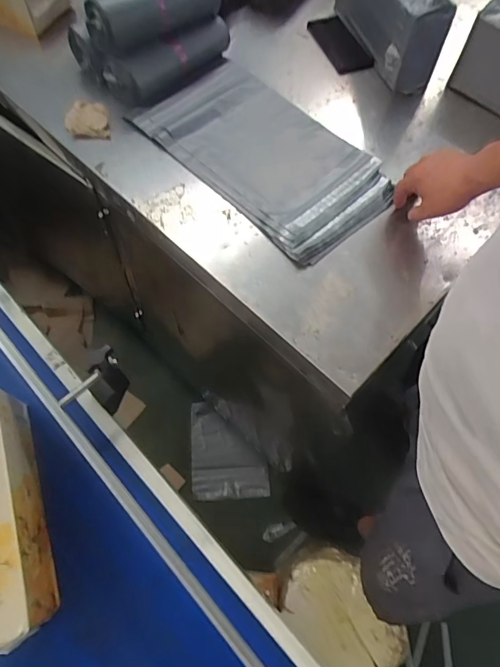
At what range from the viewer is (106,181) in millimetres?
771

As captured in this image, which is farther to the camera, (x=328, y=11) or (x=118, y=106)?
(x=328, y=11)

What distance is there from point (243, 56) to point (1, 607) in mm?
1001

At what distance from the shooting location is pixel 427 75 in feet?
2.856

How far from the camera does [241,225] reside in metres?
0.715

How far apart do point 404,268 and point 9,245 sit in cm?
131.1

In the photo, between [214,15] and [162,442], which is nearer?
[214,15]

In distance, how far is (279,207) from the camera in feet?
2.368

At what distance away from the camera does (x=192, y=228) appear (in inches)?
27.98

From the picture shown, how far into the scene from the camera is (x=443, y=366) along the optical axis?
36.6 cm

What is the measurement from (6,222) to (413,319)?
131.0 cm

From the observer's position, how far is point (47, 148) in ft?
2.892

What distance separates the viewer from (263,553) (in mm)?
1234

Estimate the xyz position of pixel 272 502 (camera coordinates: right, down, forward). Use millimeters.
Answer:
(67, 489, 1310)

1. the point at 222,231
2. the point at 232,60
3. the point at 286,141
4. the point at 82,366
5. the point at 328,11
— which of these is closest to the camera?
the point at 222,231

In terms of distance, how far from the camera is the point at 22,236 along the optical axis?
1466 millimetres

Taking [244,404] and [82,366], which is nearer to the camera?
[244,404]

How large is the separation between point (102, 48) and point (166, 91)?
13.0 cm

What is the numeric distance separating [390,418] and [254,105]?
91.7 cm

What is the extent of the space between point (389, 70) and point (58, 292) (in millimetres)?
1278

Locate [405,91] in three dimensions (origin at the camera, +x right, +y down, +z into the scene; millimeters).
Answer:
(307, -477, 893)

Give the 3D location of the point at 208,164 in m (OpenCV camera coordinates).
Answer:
(-0.072, -0.291, 0.781)

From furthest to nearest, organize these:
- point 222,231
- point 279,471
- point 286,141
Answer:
point 279,471 → point 286,141 → point 222,231
